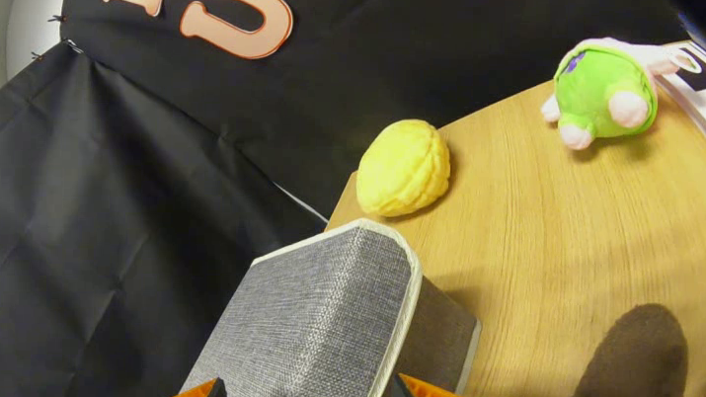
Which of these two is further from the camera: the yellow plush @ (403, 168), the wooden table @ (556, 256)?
yellow plush
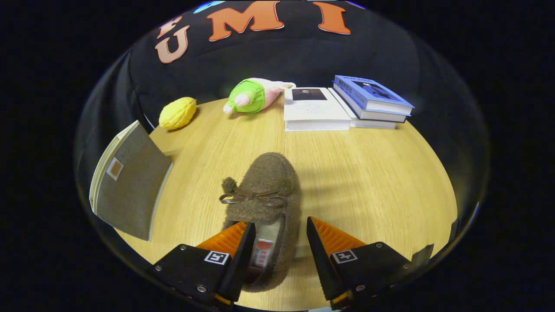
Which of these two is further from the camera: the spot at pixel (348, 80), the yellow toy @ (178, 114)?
yellow toy @ (178, 114)
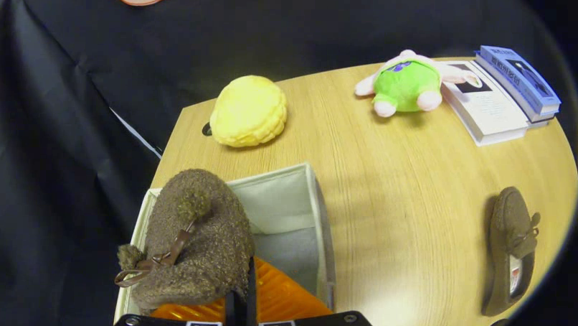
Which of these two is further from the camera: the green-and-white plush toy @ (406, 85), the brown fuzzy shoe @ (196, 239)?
green-and-white plush toy
